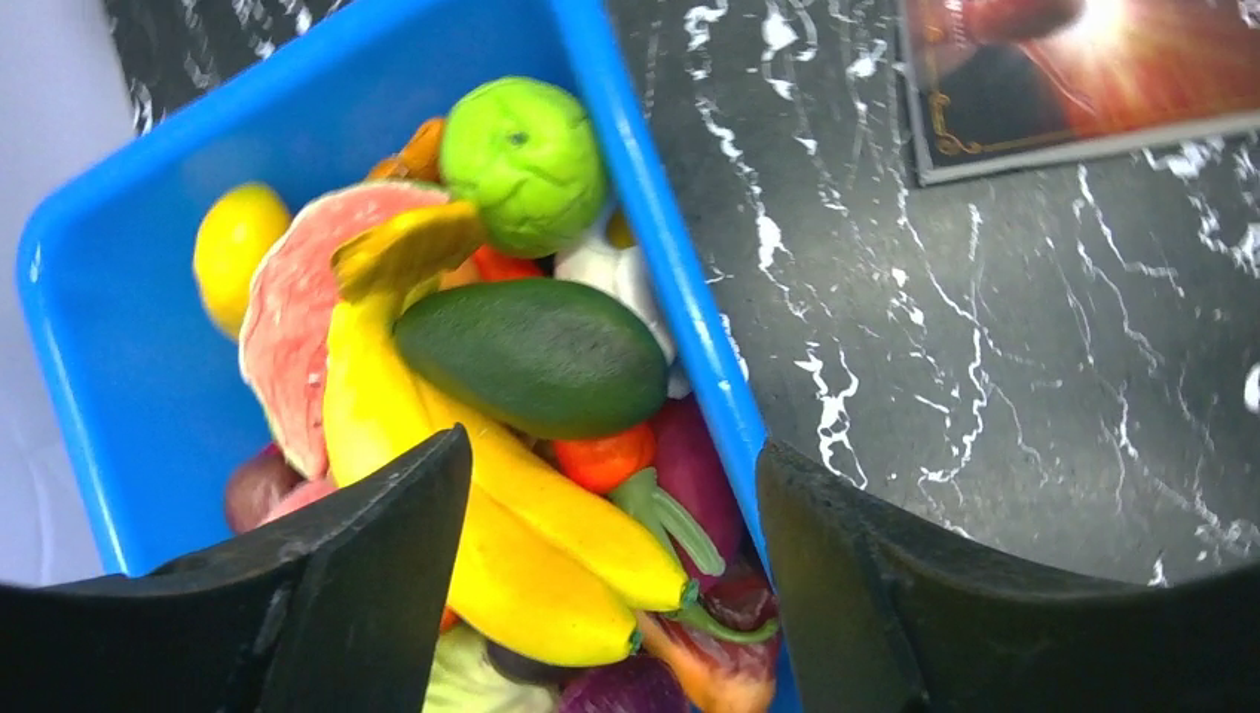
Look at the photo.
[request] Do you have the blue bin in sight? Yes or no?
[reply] yes
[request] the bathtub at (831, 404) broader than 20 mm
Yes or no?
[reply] not in the image
